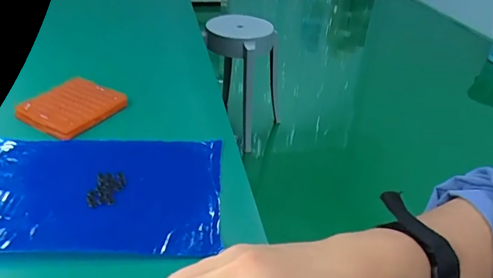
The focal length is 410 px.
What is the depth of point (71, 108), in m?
0.449
